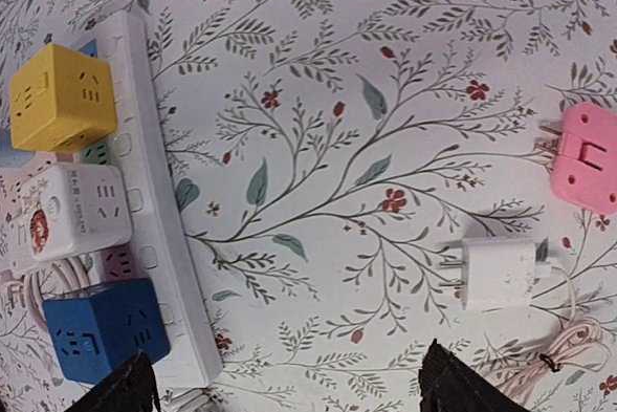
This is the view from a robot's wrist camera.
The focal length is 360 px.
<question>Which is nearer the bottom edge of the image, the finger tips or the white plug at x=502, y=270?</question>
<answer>the finger tips</answer>
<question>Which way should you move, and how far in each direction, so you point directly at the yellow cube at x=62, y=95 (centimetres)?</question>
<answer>left 14.2, then up 6.0</answer>
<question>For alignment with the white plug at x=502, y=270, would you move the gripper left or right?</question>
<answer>right</answer>
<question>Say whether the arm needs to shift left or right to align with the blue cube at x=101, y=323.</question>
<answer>left</answer>
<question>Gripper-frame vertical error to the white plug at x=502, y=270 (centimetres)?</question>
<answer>down 2.7</answer>
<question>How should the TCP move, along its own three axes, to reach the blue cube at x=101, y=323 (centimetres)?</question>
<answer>left 10.8, then down 6.0, then forward 7.0</answer>
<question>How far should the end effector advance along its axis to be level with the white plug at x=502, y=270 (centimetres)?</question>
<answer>7.5</answer>
